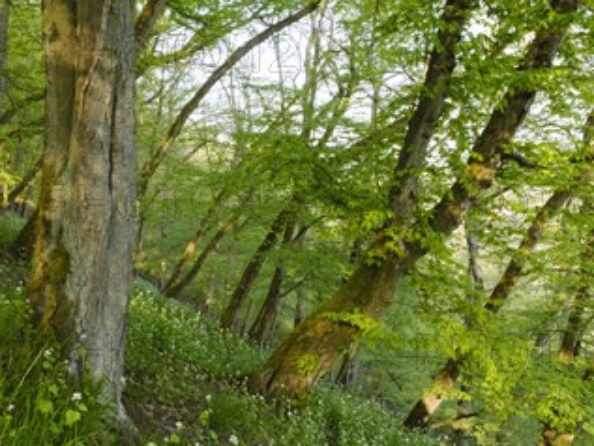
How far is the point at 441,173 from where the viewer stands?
7115mm

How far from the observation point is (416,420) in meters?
13.5

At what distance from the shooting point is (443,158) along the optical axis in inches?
297

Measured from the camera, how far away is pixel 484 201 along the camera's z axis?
7235mm

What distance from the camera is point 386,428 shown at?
9.41 metres

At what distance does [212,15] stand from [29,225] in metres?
5.24

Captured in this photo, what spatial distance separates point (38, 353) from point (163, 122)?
17.1m

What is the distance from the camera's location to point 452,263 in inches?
292

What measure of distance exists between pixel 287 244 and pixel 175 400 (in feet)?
28.0

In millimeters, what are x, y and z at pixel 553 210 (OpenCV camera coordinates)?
(4749, -182, 10216)

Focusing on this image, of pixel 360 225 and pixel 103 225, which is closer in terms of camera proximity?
pixel 103 225

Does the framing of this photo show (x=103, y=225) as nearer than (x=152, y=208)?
Yes

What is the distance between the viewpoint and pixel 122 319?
3654 mm

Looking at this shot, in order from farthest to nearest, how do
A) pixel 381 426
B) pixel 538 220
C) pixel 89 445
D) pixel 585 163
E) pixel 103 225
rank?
pixel 538 220 > pixel 381 426 > pixel 585 163 > pixel 103 225 > pixel 89 445

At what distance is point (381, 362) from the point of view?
24242 mm

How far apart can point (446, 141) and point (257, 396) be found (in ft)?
15.2

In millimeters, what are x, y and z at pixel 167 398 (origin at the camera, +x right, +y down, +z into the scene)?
(-1389, 1880, 5041)

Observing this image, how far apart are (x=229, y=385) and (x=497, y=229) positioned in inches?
284

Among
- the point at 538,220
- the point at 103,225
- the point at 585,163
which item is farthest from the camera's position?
the point at 538,220

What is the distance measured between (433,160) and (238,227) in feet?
25.2

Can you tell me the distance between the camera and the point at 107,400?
342 centimetres

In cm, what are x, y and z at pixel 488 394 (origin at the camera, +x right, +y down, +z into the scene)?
(305, 282, 844)

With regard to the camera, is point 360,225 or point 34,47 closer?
point 360,225
